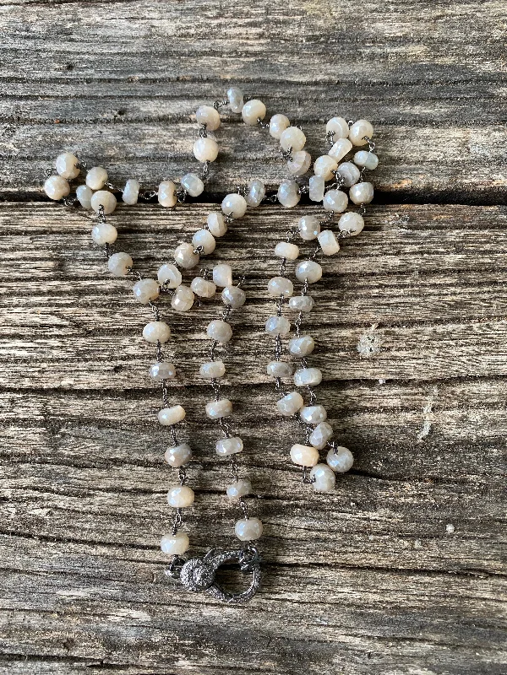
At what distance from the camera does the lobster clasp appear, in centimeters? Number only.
26.1

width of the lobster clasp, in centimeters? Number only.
1.6

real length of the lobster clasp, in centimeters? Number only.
2.4

